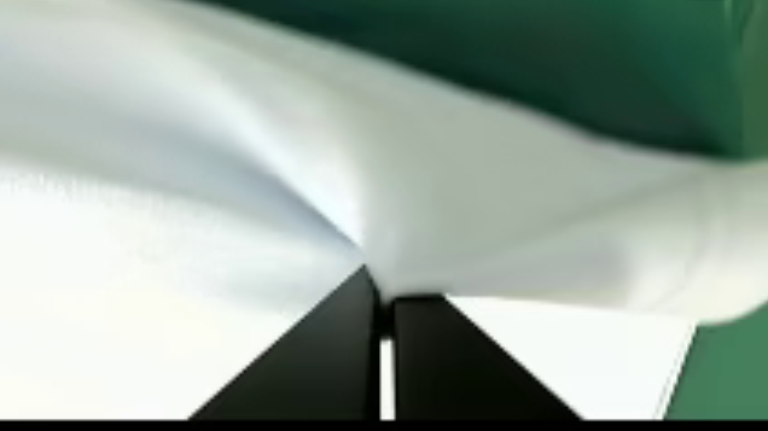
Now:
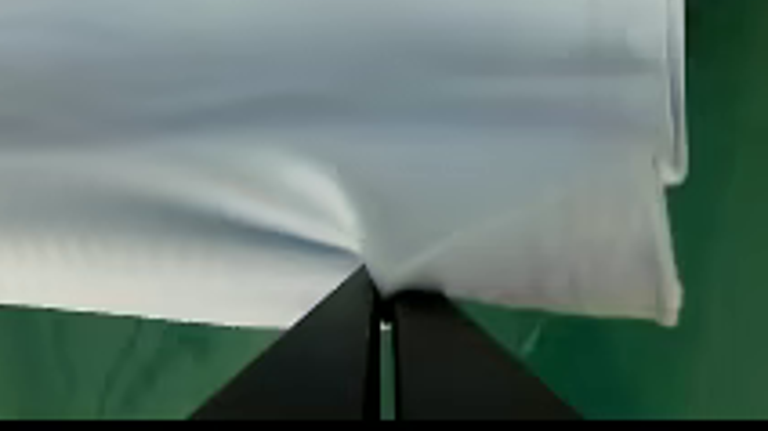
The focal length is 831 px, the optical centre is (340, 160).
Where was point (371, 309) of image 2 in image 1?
on the gripper
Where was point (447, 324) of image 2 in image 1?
on the gripper
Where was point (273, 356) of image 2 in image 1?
on the gripper
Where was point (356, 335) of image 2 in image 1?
on the gripper
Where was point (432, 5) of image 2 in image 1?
out of view
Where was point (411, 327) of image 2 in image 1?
on the gripper
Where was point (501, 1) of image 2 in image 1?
out of view
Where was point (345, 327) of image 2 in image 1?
on the gripper
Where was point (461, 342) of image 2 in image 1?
on the gripper
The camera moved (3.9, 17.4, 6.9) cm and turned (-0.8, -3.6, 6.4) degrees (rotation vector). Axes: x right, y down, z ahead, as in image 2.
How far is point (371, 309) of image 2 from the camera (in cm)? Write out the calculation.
In image 1: it moves with the camera, so can't triangulate
Depth ≈ 14.1 cm
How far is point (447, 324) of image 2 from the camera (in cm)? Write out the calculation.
In image 1: it moves with the camera, so can't triangulate
Depth ≈ 13.3 cm
